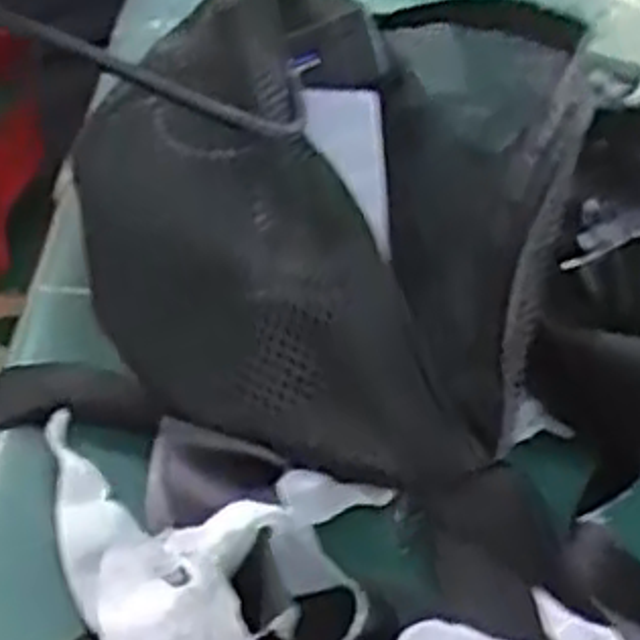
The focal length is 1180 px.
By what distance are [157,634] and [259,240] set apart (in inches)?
5.39

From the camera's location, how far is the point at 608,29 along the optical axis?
65.3cm

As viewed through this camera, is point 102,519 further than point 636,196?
No

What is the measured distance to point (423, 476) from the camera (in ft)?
1.235

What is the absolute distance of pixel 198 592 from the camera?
340 mm

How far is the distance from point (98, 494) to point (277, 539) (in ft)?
0.230

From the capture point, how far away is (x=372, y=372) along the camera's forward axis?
383 millimetres

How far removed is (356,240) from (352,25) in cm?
13.7

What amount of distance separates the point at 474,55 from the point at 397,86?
0.044 meters

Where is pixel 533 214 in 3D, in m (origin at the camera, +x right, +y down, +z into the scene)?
(0.067, -0.033, 0.369)

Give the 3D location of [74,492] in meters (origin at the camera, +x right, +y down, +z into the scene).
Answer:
(-0.079, 0.055, 0.380)

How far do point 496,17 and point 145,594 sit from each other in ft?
1.122

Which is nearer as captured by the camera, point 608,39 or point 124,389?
point 124,389

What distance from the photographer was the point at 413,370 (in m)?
0.379

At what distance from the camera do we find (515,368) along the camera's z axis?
14.60 inches

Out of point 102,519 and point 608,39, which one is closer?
point 102,519

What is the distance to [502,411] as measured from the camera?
0.365m

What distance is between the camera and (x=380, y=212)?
0.429 m

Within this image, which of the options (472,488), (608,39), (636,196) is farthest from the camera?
(608,39)

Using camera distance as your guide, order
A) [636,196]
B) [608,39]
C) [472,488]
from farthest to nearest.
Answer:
1. [608,39]
2. [636,196]
3. [472,488]

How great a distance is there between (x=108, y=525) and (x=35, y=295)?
124mm

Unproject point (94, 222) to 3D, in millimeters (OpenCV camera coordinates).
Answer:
(-84, -36, 435)

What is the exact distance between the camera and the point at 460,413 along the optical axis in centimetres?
37.4
